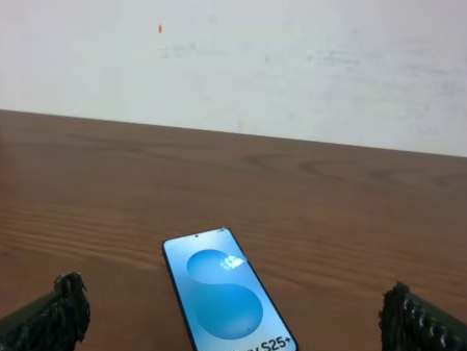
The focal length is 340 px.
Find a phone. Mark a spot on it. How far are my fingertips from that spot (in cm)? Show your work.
Where the fingertips would meet: pixel (231, 307), depth ≈ 9.5 cm
Phone: pixel (242, 339), depth ≈ 25.8 cm
Forward = object depth - fingertip depth = 25.8 - 9.5 = 16.3 cm
Right of the fingertips ≈ 0.7 cm
Down from the fingertips ≈ 8.2 cm
Total distance = √(forward² + right² + down²) = √(16.3² + 0.7² + 8.2²) = 18.3 cm
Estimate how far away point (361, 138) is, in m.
0.59
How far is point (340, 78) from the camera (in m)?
0.54
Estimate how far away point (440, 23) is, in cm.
48.8
